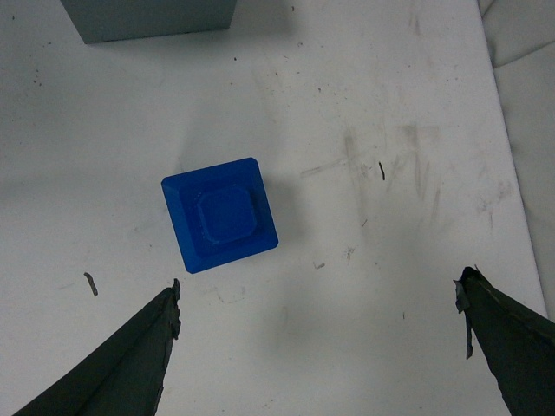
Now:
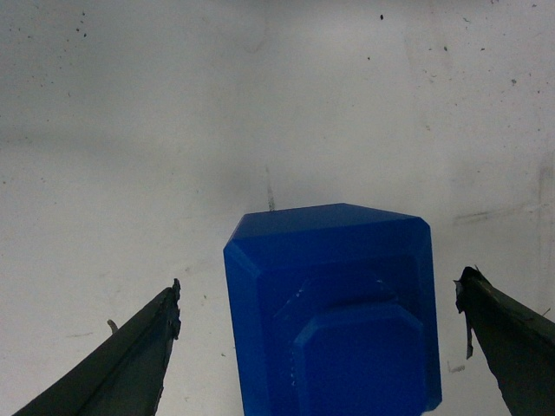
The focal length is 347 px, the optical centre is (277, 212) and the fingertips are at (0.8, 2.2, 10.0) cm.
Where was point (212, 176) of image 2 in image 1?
[143, 167]
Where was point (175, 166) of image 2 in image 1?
[118, 164]
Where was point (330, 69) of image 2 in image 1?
[209, 93]
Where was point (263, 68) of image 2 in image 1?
[166, 96]
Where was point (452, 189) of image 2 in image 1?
[295, 156]
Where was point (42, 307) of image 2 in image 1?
[32, 272]
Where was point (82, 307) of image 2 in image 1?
[63, 266]
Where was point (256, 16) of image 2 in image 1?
[156, 64]
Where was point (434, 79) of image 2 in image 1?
[273, 92]
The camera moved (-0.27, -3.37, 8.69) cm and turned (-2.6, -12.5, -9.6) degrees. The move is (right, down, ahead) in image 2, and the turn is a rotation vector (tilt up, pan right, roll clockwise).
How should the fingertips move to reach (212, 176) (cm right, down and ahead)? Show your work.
In image 1: (143, 167)
Lens distortion: small
With the camera's turn undone = (143, 167) rotated by (2.6, 12.5, 9.6) degrees = (233, 139)
Disparity in y = 139 - 176 = -37 px
Pixels from centre = 139 - 212 = -73 px
Depth = (focal length * move down - pixels from centre * move ahead) / disparity = (347 * (-3.37) - (-73) * 8.69) / (-37) = (-1169.39 - (-634.37)) / (-37) = -535.02 / (-37) = 14.5 cm
Right of the camera = (x - centre x) * depth / focal length = (212 - 277) * 14.5 / 347 = -2.7 cm
Down from the camera = (y - centre y) * depth / focal length = (176 - 212) * 14.5 / 347 = -1.5 cm
Offset = (right, down, depth) - fingertips = (-2.7, -1.5, 14.5) - (0.8, 2.2, 10.0) = (-3.5, -3.7, 4.5) cm
If I closed now, would that point be between the fingertips? no
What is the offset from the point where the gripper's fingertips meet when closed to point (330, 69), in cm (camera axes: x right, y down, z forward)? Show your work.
In image 1: (209, 93)
Lens distortion: small, but there's too little parallax to triangulate reliably
Depth ~ 14.2 cm
Right of the camera = (x - centre x) * depth / focal length = (330 - 277) * 14.2 / 347 = 2.2 cm
Down from the camera = (y - centre y) * depth / focal length = (69 - 212) * 14.2 / 347 = -5.9 cm
Offset = (right, down, depth) - fingertips = (2.2, -5.9, 14.2) - (0.8, 2.2, 10.0) = (1.4, -8.1, 4.2) cm
If I closed now, would that point be between the fingertips? no
